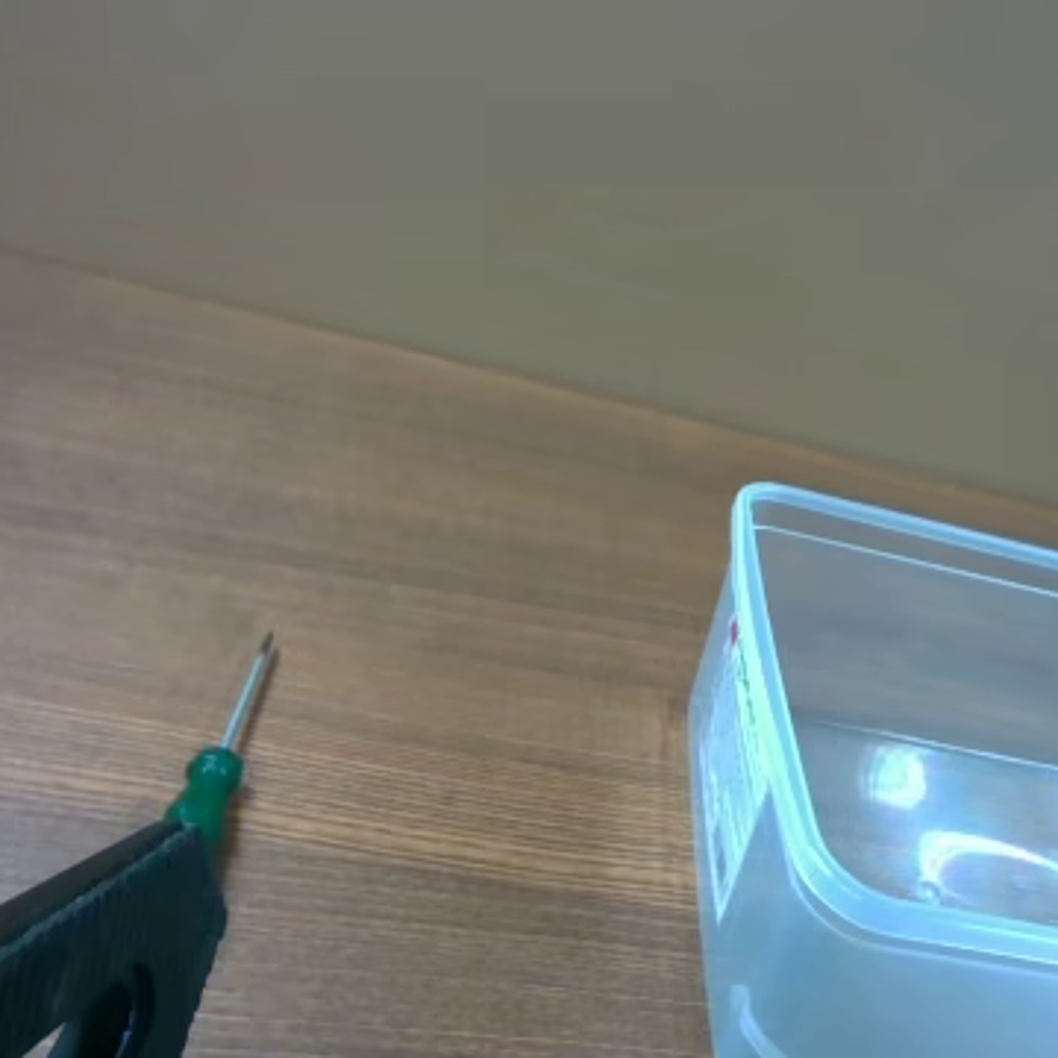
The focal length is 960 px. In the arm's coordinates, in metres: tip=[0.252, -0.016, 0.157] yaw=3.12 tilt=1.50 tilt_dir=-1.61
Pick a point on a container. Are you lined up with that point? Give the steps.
Container: pixel (977, 695)
Spot straight below the gripper: below the picture
Error right in the picture ≈ 0.166 m
Error up in the picture ≈ 0.233 m
Picture right, in the arm's axes = (cos(yaw), sin(yaw)) = (cos(3.12), sin(3.12)) = (-1.000, 0.022)
Picture up, in the arm's axes = (-sin(yaw), cos(yaw)) = (-0.022, -1.000)
Move = error right × picture right + error up × picture up = 0.166 × (-1.000, 0.022) + 0.233 × (-0.022, -1.000) = (-0.171, -0.229) m
New position = tip + move = (0.252, -0.016) + (-0.171, -0.229) = (0.081, -0.245) m
Distance to move = √((-0.171)² + (-0.229)²) = 0.286 m
Lined up (within 0.02 m)? 0.286 ≥ 0.02, so no
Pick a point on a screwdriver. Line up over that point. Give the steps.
Screwdriver: pixel (213, 777)
Spot straight below the gripper: below the picture
Error right in the picture ≈ -0.093 m
Error up in the picture ≈ 0.136 m
Picture right, in the arm's axes = (cos(yaw), sin(yaw)) = (cos(3.12), sin(3.12)) = (-1.000, 0.022)
Picture up, in the arm's axes = (-sin(yaw), cos(yaw)) = (-0.022, -1.000)
Move = error right × picture right + error up × picture up = -0.093 × (-1.000, 0.022) + 0.136 × (-0.022, -1.000) = (0.090, -0.138) m
New position = tip + move = (0.252, -0.016) + (0.090, -0.138) = (0.342, -0.154) m
Distance to move = √(0.090² + (-0.138)²) = 0.165 m
Lined up to begin with (within 0.02 m)? 0.165 ≥ 0.02, so no
